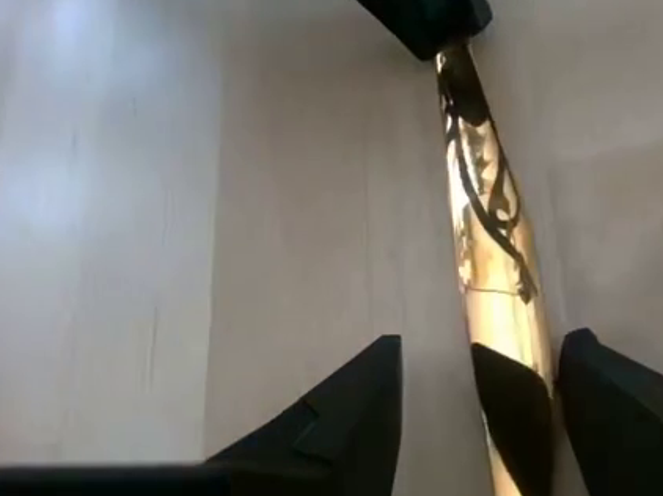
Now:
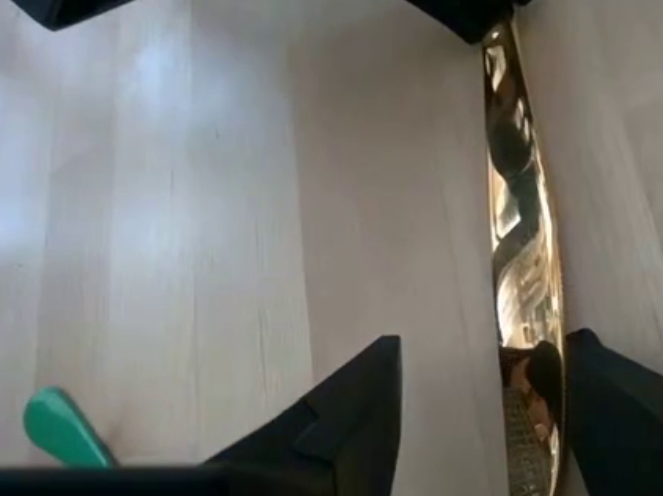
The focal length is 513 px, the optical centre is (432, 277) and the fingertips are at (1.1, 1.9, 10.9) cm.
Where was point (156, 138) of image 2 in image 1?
[58, 98]
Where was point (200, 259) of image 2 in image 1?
[90, 239]
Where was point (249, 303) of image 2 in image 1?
[143, 291]
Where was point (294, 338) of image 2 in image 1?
[191, 332]
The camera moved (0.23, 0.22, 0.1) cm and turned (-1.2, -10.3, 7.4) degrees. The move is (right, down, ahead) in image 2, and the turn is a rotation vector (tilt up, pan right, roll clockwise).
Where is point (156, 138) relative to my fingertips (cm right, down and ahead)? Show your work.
Match in image 1: (58, 98)
Lens distortion: small
Without the rotation = (58, 98) rotated by (1.2, 10.3, -7.4) degrees = (164, 145)
Shift in x = 164 - 156 = 8 px, too small to triangulate
Depth ≈ 19.2 cm
Right of the camera = (x - centre x) * depth / focal length = (156 - 432) * 19.2 / 513 = -10.3 cm
Down from the camera = (y - centre y) * depth / focal length = (138 - 277) * 19.2 / 513 = -5.2 cm
Offset = (right, down, depth) - fingertips = (-10.3, -5.2, 19.2) - (1.1, 1.9, 10.9) = (-11.4, -7.1, 8.3) cm
Between the fingers? no
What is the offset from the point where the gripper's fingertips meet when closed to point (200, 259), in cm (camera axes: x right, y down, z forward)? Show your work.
Match in image 1: (90, 239)
Lens distortion: small, but the shift is too small to rely on once the turn is undone
Depth ≈ 16.6 cm
Right of the camera = (x - centre x) * depth / focal length = (200 - 432) * 16.6 / 513 = -7.5 cm
Down from the camera = (y - centre y) * depth / focal length = (259 - 277) * 16.6 / 513 = -0.6 cm
Offset = (right, down, depth) - fingertips = (-7.5, -0.6, 16.6) - (1.1, 1.9, 10.9) = (-8.6, -2.5, 5.7) cm
Between the fingers? no
